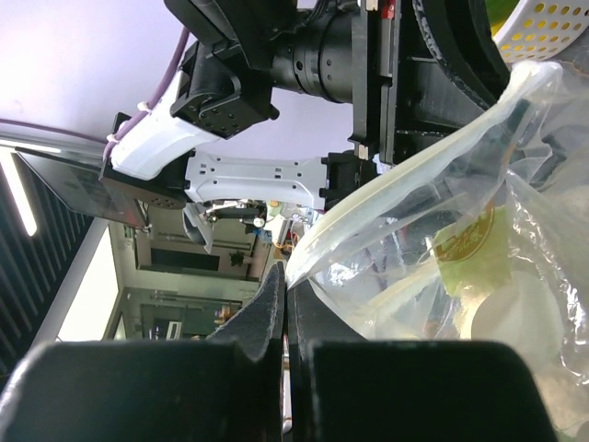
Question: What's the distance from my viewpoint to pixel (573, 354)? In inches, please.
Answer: about 7.5 in

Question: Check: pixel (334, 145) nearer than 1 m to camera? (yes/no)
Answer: yes

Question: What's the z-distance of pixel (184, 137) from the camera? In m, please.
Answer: about 0.355 m

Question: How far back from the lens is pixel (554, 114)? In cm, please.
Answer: about 17.7 cm

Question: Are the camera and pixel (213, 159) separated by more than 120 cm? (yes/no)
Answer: no

